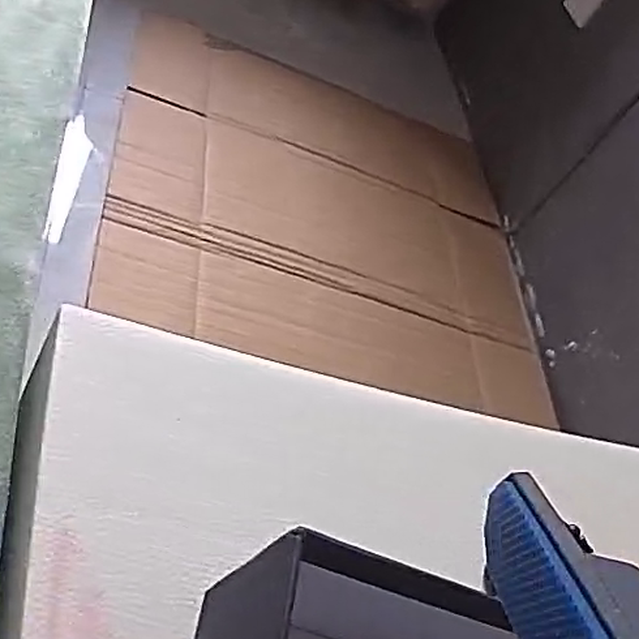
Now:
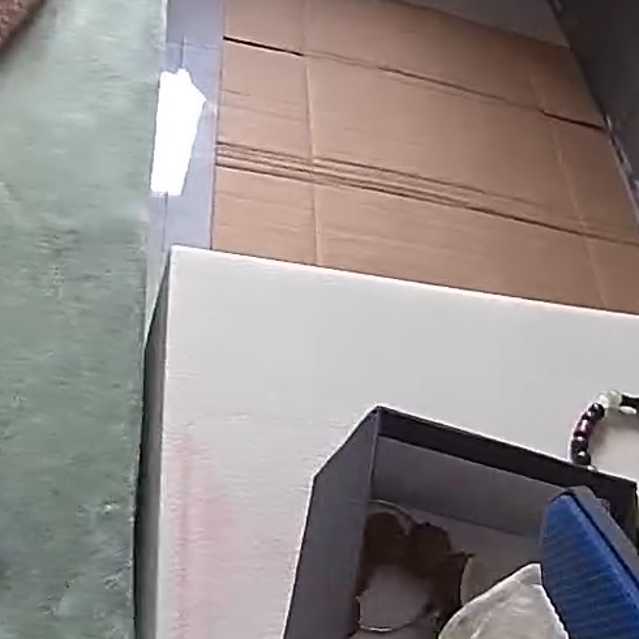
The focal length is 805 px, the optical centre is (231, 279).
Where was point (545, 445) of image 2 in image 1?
[457, 573]
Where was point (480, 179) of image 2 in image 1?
[370, 265]
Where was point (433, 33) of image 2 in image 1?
[339, 111]
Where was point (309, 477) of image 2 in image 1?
[200, 591]
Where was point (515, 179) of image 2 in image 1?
[406, 269]
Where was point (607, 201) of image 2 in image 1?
[495, 301]
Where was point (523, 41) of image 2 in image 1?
[428, 131]
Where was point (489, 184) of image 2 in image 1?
[379, 271]
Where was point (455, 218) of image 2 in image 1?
[341, 302]
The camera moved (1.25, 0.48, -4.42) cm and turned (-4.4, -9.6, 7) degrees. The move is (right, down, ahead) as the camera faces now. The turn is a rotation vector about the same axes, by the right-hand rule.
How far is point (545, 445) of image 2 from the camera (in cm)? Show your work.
In image 1: (457, 573)
Lens distortion: too large to triangulate
Estimated depth ≈ 32.3 cm
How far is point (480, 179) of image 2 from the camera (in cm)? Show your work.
In image 1: (370, 265)
Lens distortion: too large to triangulate
Estimated depth ≈ 112.6 cm
